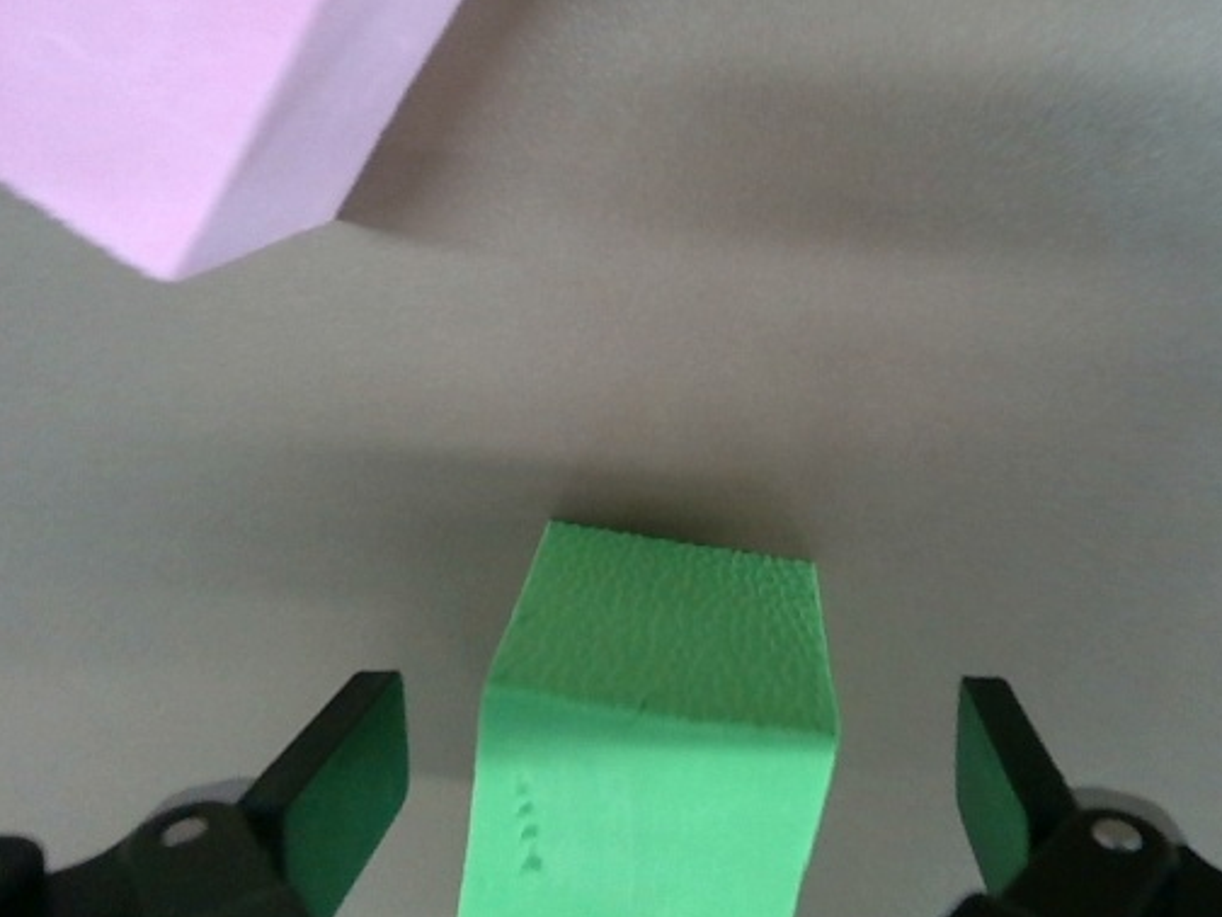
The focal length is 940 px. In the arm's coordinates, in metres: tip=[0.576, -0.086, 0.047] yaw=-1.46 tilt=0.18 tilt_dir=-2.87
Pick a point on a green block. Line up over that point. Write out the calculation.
Green block: at (655, 755)
Going straight down, the gripper lands at: (680, 729)
Offset right in the picture ≈ -0.004 m
Offset up in the picture ≈ 0.002 m
Picture right, in the arm's axes = (cos(yaw), sin(yaw)) = (cos(-1.46), sin(-1.46)) = (0.111, -0.994)
Picture up, in the arm's axes = (-sin(yaw), cos(yaw)) = (0.994, 0.111)
Move = offset right × picture right + offset up × picture up = -0.004 × (0.111, -0.994) + 0.002 × (0.994, 0.111) = (0.002, 0.004) m
New position = tip + move = (0.576, -0.086) + (0.002, 0.004) = (0.578, -0.082) m
Distance to move = √(0.002² + 0.004²) = 0.004 m
Lined up before the move (within 0.02 m)? 0.004 < 0.02, so yes
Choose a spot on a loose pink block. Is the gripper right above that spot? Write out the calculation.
Loose pink block: at (187, 1)
Going straight down, the gripper lands at: (680, 729)
Offset right in the picture ≈ -0.058 m
Offset up in the picture ≈ 0.119 m
Picture right, in the arm's axes = (cos(yaw), sin(yaw)) = (cos(-1.46), sin(-1.46)) = (0.111, -0.994)
Picture up, in the arm's axes = (-sin(yaw), cos(yaw)) = (0.994, 0.111)
Move = offset right × picture right + offset up × picture up = -0.058 × (0.111, -0.994) + 0.119 × (0.994, 0.111) = (0.112, 0.071) m
New position = tip + move = (0.576, -0.086) + (0.112, 0.071) = (0.688, -0.015) m
Distance to move = √(0.112² + 0.071²) = 0.133 m
Lined up (within 0.02 m)? 0.133 ≥ 0.02, so no
